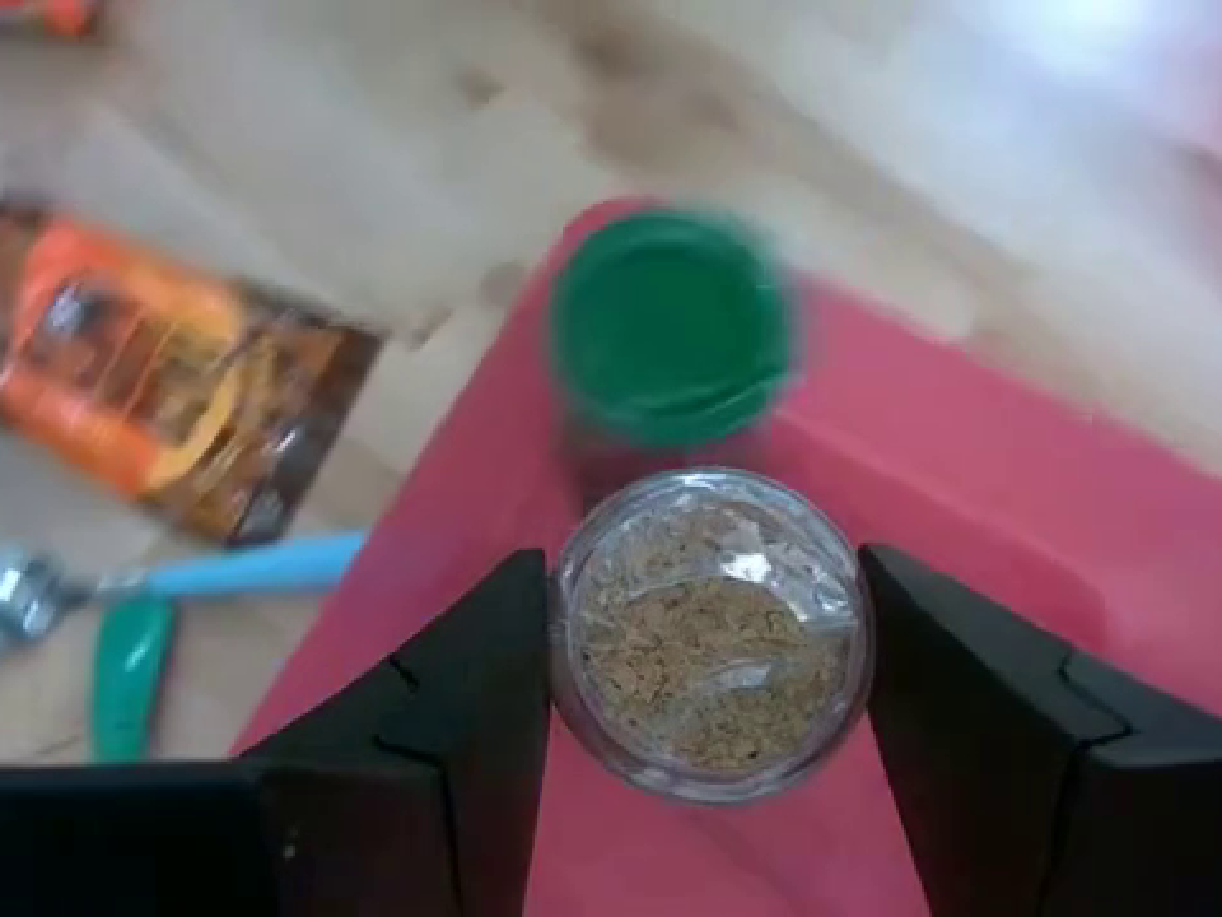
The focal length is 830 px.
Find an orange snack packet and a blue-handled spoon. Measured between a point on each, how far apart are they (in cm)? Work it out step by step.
Orange snack packet: at (131, 370), depth: about 24.4 cm
Blue-handled spoon: at (3, 602), depth: about 23.1 cm
Gap across the image: about 7.2 cm
Depth gap = 24.4 - 23.1 = 1.3 cm
Straight-line distance = sqrt(gap across the image^2 + depth gap^2) = sqrt(7.2^2 + 1.3^2) = 7.3 cm
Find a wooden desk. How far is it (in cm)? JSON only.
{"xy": [339, 128], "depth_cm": 27.8}
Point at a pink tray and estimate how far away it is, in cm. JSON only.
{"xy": [1052, 587], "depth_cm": 23.8}
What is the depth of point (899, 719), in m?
0.094
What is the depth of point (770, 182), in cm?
27.1
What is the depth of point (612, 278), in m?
0.144
